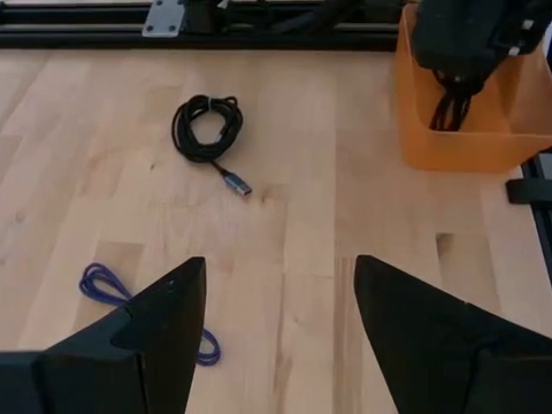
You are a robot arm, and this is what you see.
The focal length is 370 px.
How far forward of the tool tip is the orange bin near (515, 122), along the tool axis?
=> 29.8 centimeters
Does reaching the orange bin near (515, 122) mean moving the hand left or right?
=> Right
